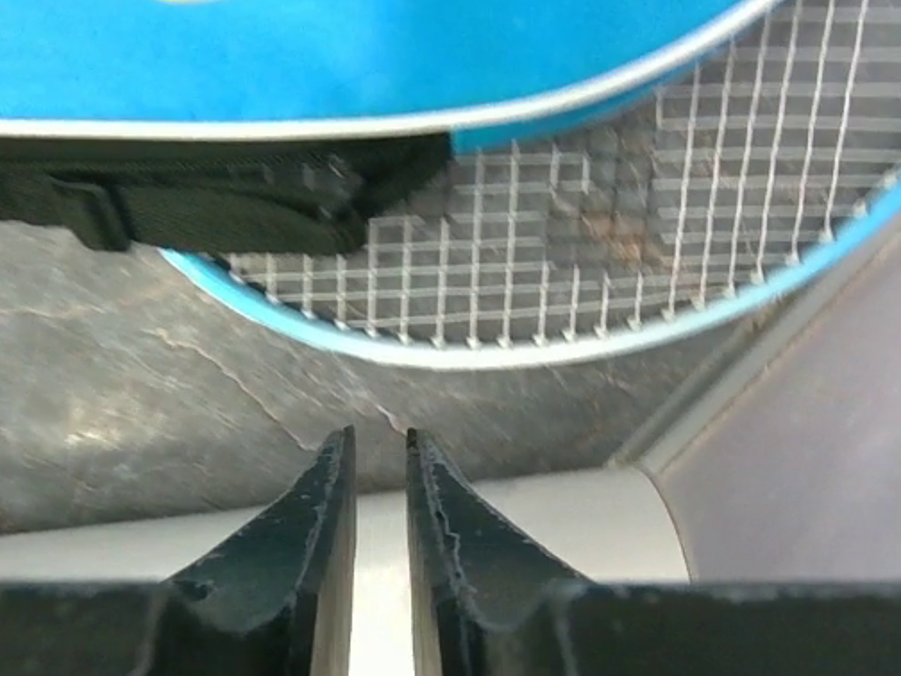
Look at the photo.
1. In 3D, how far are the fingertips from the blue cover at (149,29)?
10.3 centimeters
